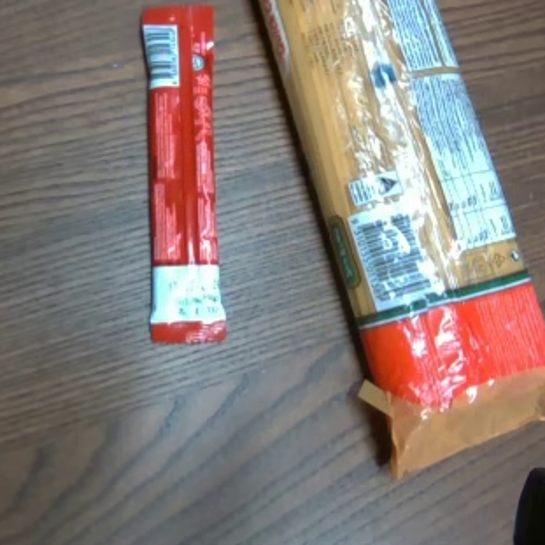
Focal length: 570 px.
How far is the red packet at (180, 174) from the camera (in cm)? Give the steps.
True size ≈ 2.8 cm
Edges: (152, 175), (215, 173)
Size in pixels = √((215 - 152)² + (175 - 173)²) = 63 px
Distance = focal length × true size / size in pixels = 570 × 2.8 / 63 = 25.3 cm
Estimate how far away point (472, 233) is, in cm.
24.7
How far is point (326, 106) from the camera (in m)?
0.25
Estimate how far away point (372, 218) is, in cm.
24.8
